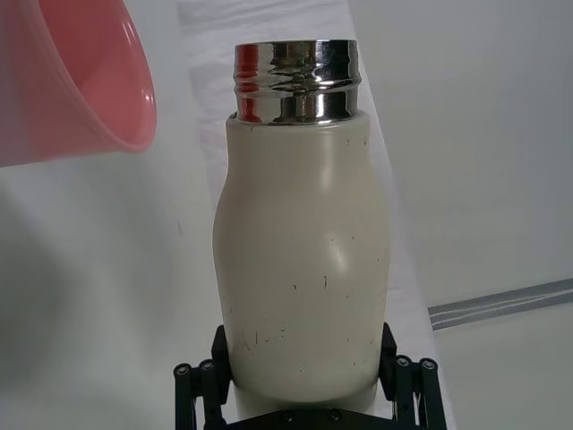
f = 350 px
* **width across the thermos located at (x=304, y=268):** 6.5 centimeters
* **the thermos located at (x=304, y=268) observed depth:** 11.7 centimeters
